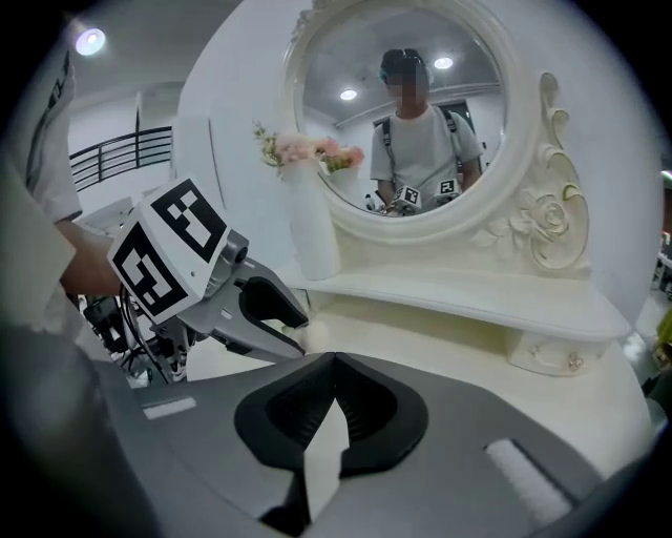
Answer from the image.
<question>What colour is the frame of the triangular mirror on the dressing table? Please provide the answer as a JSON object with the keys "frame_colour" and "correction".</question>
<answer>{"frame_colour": "cream white", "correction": "The mirror is rounded, not triangular."}</answer>
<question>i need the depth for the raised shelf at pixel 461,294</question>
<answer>7.0 inches.</answer>
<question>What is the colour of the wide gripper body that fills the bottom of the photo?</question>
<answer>The gripper body is grey.</answer>
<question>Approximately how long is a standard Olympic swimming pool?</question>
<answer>A standard Olympic swimming pool is 50 metres long.</answer>
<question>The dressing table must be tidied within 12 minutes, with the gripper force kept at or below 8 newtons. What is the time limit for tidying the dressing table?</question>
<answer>The time limit is 12 minutes.</answer>
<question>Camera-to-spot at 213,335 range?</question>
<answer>4.0 inches.</answer>
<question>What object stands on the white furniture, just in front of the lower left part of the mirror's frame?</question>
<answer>A white vase of flowers</answer>
